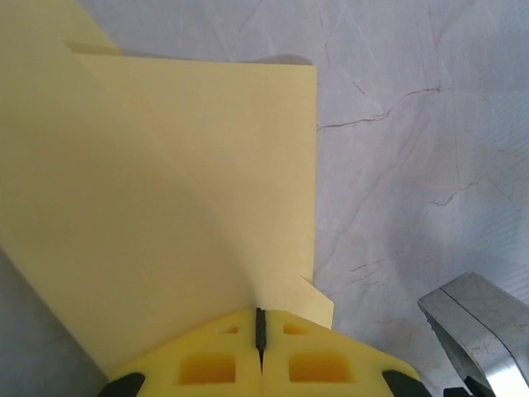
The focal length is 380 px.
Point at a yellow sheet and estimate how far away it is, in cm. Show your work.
Location: (111, 231)
Edge pixels: (18, 269), (152, 132)
Apparent size = sqrt((152 - 18)**2 + (269 - 132)**2) = 192 px
Actual size ~ 3.0 cm
Distance = focal length * actual size / apparent size = 380 * 3.0 / 192 = 5.9 cm
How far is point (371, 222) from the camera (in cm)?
12.5
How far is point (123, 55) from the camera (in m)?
0.061
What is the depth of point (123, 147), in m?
0.064
